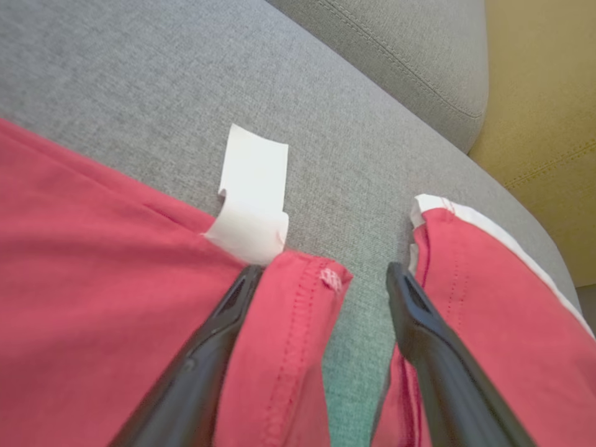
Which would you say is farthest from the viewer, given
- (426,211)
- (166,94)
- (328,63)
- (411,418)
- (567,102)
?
(567,102)

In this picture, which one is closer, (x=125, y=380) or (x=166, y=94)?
(x=125, y=380)

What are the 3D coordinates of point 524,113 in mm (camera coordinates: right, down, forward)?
(290, -142, 377)

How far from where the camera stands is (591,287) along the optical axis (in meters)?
0.458

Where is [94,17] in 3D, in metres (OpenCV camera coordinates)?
(-0.077, -0.078, 0.123)

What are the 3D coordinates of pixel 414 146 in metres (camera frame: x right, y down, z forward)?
(0.078, -0.051, 0.204)

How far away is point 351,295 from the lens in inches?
4.86

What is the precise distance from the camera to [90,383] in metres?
0.071

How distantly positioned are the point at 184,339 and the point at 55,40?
0.111 metres

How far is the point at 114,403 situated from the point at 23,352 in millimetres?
23

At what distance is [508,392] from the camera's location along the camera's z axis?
4.08 inches

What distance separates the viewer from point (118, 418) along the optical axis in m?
0.072

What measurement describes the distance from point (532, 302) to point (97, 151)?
17.7cm

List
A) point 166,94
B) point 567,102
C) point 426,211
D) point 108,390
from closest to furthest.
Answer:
point 108,390
point 166,94
point 426,211
point 567,102

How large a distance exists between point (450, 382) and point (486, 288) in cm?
8.2

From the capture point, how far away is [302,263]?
96 mm

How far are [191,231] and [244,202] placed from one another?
0.021 m

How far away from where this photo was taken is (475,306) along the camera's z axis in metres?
0.122

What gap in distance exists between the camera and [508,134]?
38.6cm

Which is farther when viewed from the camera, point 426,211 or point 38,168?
point 426,211

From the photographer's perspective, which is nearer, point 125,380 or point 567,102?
point 125,380

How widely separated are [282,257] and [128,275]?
44mm

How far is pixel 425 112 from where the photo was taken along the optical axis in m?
0.349
